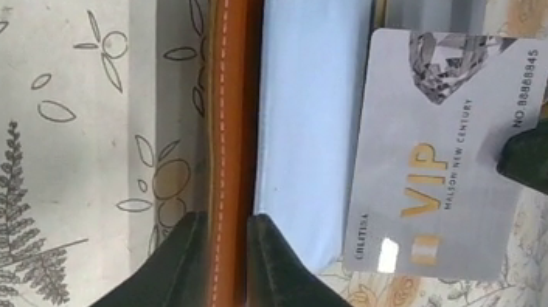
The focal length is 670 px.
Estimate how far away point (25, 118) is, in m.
0.14
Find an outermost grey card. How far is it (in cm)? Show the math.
Location: (455, 86)
Endpoints: (431, 276), (463, 35)
Apparent size = sqrt((463 - 431)^2 + (276 - 35)^2) = 243 px
Physical size: about 8.0 cm
Distance from the camera = focal length * physical size / apparent size = 670 * 8.0 / 243 = 22.1 cm
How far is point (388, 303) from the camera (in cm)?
28.8
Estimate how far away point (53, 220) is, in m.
0.16
